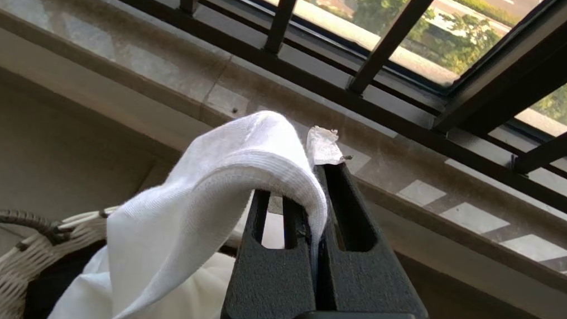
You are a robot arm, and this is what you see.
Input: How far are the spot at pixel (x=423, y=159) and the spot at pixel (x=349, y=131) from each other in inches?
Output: It's about 5.2 inches.
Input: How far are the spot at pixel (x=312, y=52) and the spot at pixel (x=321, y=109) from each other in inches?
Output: It's about 3.8 inches.
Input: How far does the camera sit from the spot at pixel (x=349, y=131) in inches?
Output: 24.3 inches from the camera.
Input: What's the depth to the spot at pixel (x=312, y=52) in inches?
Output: Its depth is about 22.6 inches.
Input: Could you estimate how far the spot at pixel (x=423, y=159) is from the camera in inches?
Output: Somewhere near 24.3 inches.
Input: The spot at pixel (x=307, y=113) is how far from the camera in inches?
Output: The camera is 23.8 inches from the spot at pixel (x=307, y=113).
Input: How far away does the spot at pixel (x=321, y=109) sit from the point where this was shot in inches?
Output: That's 24.2 inches.
